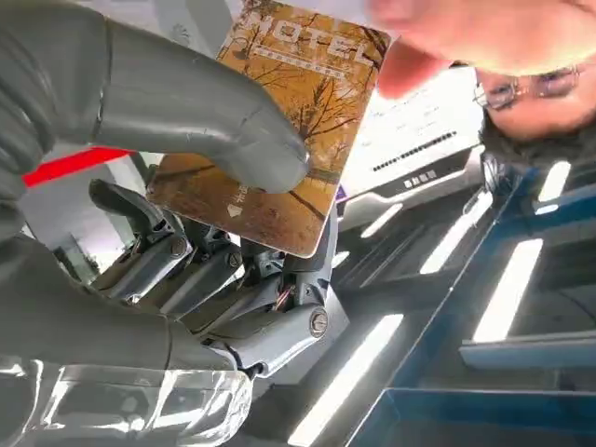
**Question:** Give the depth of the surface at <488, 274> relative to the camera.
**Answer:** About 3.43 m from the camera.

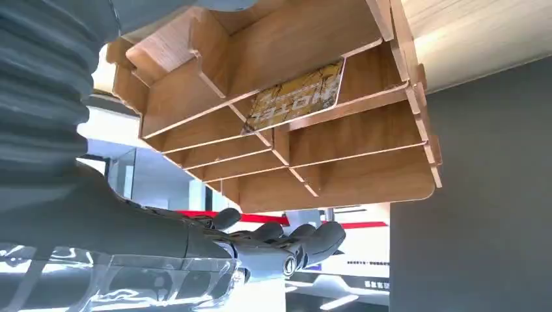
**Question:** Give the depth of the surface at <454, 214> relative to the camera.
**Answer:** About 0.26 m from the camera.

